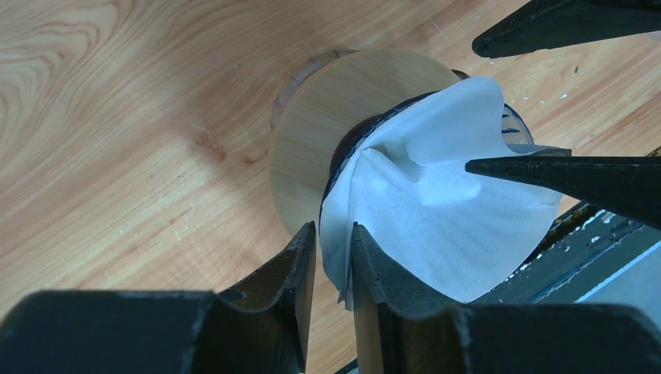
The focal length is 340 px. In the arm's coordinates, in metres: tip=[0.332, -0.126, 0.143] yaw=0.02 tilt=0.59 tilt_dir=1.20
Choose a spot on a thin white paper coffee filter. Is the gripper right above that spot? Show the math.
Thin white paper coffee filter: at (457, 222)
Spot straight below the gripper: (320, 207)
Offset right in the picture ≈ 0.052 m
Offset up in the picture ≈ 0.005 m (measured in the arm's xy plane; from this camera angle, the point appears below the landing spot)
Picture right, in the arm's axes = (cos(yaw), sin(yaw)) = (cos(0.02), sin(0.02)) = (1.000, 0.020)
Picture up, in the arm's axes = (-sin(yaw), cos(yaw)) = (-0.020, 1.000)
Move = offset right × picture right + offset up × picture up = 0.052 × (1.000, 0.020) + 0.005 × (-0.020, 1.000) = (0.052, 0.006) m
Goal = tip + move = (0.332, -0.126) + (0.052, 0.006) = (0.384, -0.120) m
Length of the move = √(0.052² + 0.006²) = 0.052 m
Lined up (within 0.02 m)? 0.052 ≥ 0.02, so no
